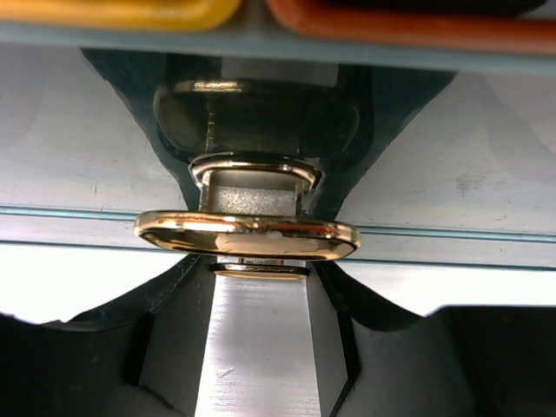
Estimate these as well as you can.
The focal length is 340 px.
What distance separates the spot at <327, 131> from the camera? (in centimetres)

8.8 centimetres

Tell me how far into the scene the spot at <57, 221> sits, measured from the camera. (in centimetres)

17.1 centimetres

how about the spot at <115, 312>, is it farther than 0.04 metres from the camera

yes

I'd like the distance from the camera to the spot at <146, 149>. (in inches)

4.2 inches

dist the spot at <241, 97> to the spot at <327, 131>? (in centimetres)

2.5 centimetres

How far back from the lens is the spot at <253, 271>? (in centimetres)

13.7 centimetres

